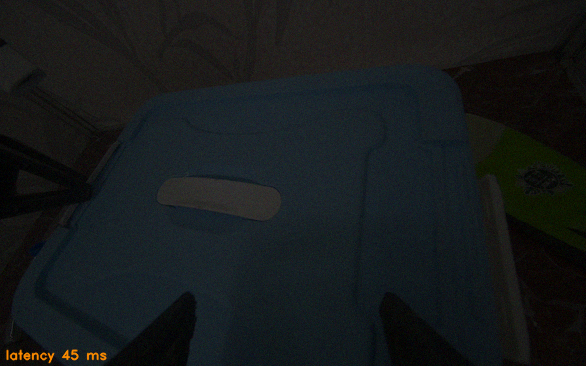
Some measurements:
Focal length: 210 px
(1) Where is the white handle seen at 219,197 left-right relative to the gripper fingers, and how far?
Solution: left: 1.9 in
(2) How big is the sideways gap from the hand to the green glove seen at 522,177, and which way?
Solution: right: 11.2 in
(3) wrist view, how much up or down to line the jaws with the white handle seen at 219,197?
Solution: up: 0.4 in
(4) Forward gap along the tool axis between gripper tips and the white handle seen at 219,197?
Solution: 2.9 in
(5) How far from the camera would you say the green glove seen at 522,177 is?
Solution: 9.7 in
